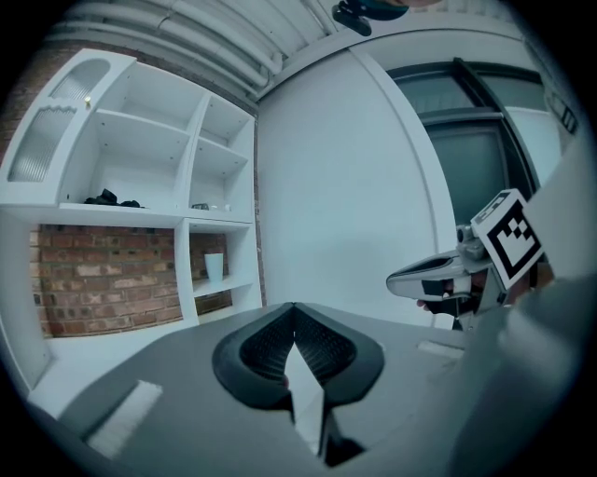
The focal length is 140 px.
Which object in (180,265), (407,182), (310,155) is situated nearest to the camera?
(180,265)

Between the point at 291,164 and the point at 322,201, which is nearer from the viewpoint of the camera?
the point at 322,201

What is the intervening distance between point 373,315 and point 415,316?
21.1cm

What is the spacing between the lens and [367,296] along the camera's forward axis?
64.2 cm

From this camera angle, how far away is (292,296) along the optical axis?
903 mm

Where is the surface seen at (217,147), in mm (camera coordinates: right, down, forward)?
(-339, -387, 507)

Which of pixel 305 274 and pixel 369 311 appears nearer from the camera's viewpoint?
pixel 369 311

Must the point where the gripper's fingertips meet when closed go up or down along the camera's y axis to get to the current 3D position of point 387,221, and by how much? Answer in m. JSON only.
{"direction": "up", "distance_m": 0.126}

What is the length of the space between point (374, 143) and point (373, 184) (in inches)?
9.57

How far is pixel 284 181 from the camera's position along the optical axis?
964 millimetres

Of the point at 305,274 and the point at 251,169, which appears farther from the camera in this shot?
the point at 305,274

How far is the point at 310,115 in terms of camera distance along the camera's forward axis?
2.780 feet

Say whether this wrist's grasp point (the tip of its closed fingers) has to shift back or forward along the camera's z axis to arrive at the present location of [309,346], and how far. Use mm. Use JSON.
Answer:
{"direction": "back", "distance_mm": 28}

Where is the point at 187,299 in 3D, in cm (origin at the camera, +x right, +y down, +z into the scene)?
(-37.2, 22.0, 39.2)

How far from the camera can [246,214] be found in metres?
0.622

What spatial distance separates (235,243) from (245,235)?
0.098 m

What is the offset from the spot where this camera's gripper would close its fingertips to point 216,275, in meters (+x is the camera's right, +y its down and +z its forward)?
(-0.343, 0.113, 0.432)

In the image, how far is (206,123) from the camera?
2.019 feet

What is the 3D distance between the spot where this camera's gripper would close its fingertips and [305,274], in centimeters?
76.6

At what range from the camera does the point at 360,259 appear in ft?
2.214

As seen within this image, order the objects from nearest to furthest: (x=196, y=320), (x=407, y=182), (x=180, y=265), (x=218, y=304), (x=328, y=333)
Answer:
(x=328, y=333) < (x=196, y=320) < (x=180, y=265) < (x=407, y=182) < (x=218, y=304)

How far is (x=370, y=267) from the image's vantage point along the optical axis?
25.34 inches

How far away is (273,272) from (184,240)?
0.689 metres

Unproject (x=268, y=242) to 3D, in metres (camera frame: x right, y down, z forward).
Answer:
(-0.205, 0.048, 1.034)

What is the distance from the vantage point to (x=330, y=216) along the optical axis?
77.0 centimetres

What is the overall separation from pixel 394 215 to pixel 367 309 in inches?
19.44

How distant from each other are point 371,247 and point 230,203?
0.764 m
